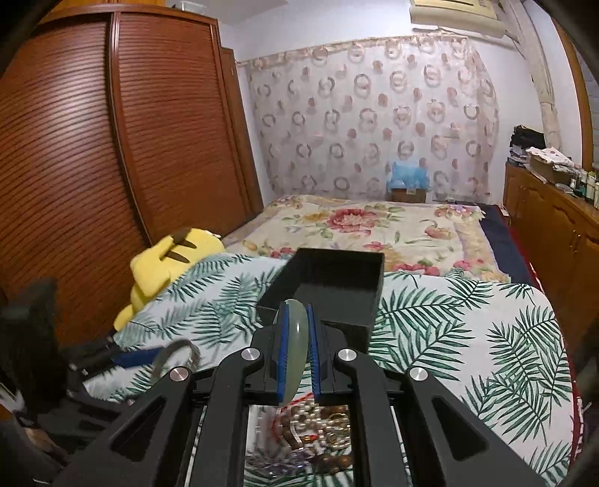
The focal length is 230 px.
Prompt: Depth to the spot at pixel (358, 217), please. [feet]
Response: 4.0 ft

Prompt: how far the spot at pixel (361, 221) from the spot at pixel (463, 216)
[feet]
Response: 2.0 ft

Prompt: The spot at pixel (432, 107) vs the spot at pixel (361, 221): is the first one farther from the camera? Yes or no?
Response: Yes

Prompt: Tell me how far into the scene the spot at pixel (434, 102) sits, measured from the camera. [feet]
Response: 4.5 ft

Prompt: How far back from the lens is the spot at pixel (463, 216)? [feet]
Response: 3.4 ft

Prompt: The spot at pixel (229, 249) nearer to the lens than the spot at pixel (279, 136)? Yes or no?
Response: Yes

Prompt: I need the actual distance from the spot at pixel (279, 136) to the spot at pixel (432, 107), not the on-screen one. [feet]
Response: 4.8 ft

